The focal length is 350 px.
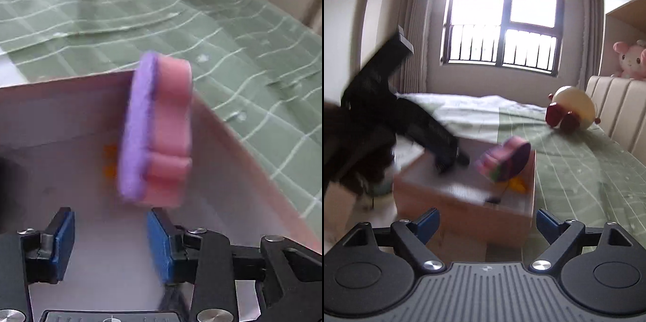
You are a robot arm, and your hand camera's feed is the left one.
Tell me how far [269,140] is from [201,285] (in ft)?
0.996

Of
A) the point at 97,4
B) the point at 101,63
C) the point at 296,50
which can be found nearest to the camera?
the point at 101,63

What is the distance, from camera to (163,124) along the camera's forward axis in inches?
8.32

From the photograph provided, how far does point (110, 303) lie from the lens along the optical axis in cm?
21.2

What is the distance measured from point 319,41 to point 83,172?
513 mm

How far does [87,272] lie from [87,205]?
53mm

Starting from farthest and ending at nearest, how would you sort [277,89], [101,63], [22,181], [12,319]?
[277,89] > [101,63] > [22,181] > [12,319]

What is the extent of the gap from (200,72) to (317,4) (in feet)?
1.080

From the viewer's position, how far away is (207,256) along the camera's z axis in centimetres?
9.0

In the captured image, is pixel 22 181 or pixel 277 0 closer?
pixel 22 181

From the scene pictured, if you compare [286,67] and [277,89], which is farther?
[286,67]

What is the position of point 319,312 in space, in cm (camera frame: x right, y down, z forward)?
(3.4, 3.2, 6.5)

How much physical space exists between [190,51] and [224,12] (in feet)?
0.625

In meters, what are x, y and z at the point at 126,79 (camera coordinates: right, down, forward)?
(-0.026, -0.062, 0.264)

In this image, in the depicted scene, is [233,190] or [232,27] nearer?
[233,190]

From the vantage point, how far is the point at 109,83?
256 mm

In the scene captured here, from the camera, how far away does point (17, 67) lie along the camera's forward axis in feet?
1.064

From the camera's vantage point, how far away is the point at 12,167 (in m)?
0.247

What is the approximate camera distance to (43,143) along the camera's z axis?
0.866 feet

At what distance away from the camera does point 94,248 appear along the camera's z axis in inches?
9.18

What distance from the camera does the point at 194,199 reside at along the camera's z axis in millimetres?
287

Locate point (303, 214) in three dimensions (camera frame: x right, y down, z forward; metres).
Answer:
(0.134, 0.051, 0.311)

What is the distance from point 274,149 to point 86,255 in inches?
8.59
